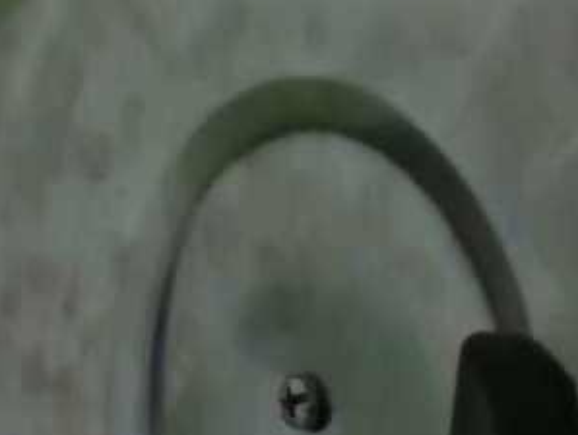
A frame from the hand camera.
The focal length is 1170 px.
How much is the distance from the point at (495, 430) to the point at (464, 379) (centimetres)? Around 1.5 cm
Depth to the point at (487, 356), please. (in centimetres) Around 11.1 cm
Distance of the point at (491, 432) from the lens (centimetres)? Around 9.7 cm
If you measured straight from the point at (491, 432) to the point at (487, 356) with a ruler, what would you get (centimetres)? Around 1.4 cm
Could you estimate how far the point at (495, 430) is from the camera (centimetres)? Around 9.7 cm
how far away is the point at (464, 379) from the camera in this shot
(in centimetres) Around 11.2 cm
